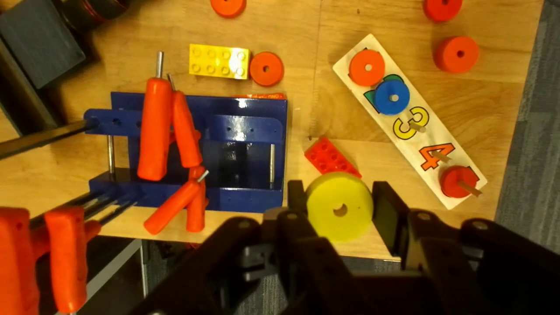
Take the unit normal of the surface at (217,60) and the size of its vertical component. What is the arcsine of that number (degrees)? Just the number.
87

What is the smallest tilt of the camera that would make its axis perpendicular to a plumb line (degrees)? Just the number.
77

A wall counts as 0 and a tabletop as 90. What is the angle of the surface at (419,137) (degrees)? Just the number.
87

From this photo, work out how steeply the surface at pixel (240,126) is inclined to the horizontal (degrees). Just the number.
2

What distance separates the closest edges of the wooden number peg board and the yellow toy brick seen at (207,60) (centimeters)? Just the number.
9.0

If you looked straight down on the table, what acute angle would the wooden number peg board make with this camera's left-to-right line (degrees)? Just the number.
49

